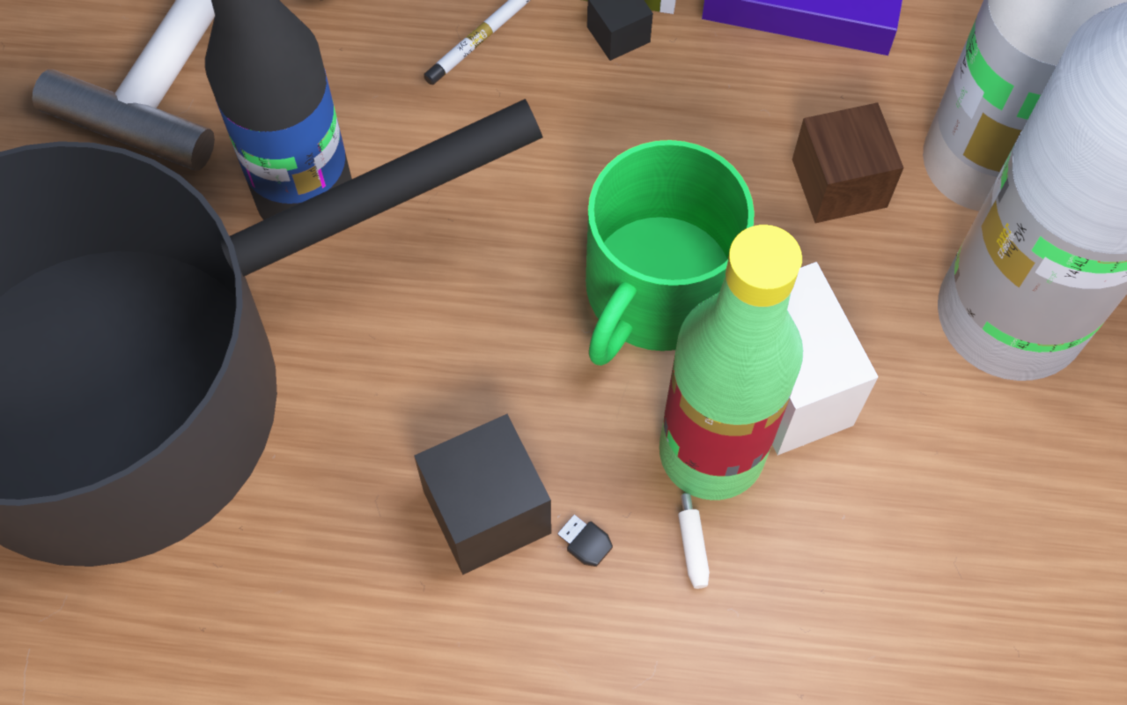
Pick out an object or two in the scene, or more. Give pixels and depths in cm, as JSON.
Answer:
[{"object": "plug", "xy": [693, 544], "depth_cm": 78.5}]

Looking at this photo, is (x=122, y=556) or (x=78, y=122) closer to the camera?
(x=122, y=556)

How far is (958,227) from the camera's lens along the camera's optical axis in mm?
878

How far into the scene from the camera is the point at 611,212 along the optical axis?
2.771ft

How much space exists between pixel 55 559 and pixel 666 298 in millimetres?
354

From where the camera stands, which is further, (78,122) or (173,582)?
(78,122)

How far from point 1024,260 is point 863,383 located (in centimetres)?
10.2

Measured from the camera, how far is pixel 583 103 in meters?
0.913

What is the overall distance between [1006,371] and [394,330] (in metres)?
0.352

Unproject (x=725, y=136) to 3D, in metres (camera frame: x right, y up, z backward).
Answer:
(0.100, 0.134, -0.904)

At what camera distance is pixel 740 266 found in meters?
0.607

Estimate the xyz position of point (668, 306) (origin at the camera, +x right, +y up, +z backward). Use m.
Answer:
(0.057, 0.025, -0.790)

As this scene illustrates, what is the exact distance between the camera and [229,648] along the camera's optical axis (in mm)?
773

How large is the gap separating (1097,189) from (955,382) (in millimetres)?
203

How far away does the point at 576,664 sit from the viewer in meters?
0.770

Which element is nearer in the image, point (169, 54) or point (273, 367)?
point (273, 367)

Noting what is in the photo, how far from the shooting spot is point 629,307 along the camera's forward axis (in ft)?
2.638

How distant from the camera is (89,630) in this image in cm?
77.7
